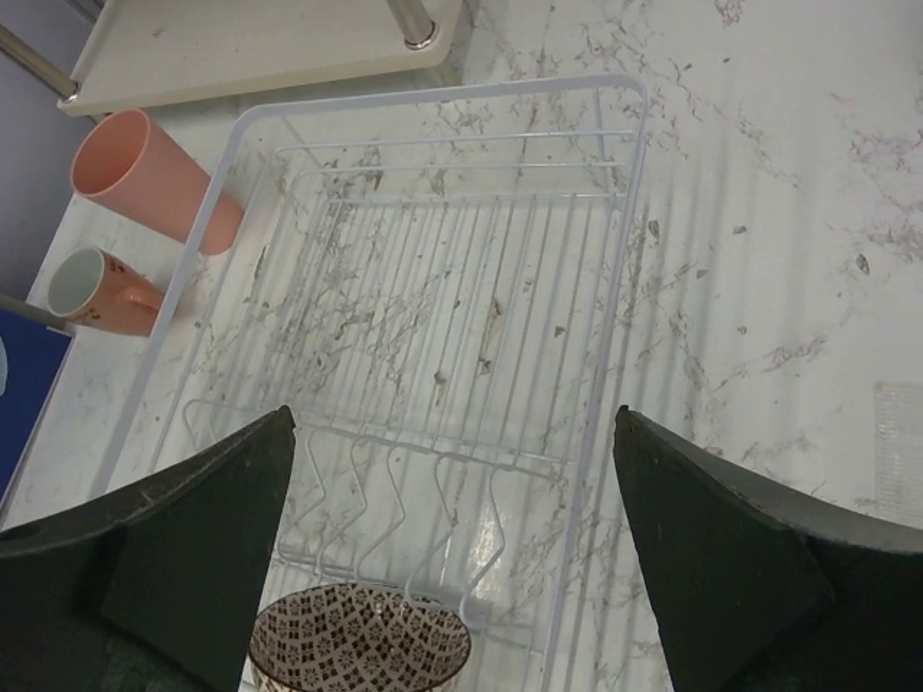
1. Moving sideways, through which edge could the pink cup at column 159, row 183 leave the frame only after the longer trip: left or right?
right
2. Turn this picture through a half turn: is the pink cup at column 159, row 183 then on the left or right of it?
right
